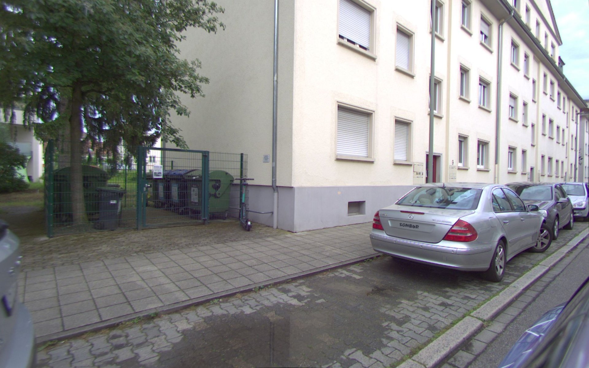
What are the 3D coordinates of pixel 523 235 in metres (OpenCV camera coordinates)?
(3.99, 0.90, 5.21)

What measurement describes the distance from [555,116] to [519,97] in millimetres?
10296

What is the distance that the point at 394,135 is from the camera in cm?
1023

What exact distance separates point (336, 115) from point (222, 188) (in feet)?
12.3

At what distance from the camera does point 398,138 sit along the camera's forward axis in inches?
423

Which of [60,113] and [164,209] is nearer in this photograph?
[164,209]

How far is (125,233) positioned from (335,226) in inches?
199

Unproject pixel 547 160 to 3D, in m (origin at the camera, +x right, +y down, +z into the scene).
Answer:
(20.21, -1.54, 23.96)

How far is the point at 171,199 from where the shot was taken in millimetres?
10350

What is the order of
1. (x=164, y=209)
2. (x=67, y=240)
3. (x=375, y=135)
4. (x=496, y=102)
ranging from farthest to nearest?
1. (x=496, y=102)
2. (x=164, y=209)
3. (x=375, y=135)
4. (x=67, y=240)

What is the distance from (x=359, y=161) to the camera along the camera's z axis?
9081mm

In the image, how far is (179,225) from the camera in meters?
7.81

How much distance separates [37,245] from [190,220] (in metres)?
3.05

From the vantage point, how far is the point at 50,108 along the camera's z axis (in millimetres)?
19562

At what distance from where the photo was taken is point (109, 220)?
22.0 feet

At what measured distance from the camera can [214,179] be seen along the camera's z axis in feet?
28.4

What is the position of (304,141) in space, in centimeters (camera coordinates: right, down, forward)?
(34, -95, 762)

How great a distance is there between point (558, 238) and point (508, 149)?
11.7 metres

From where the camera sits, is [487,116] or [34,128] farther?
[487,116]

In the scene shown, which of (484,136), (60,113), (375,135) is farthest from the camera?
(484,136)

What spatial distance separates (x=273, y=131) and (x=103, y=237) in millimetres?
4395

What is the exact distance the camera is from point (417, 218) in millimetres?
4505
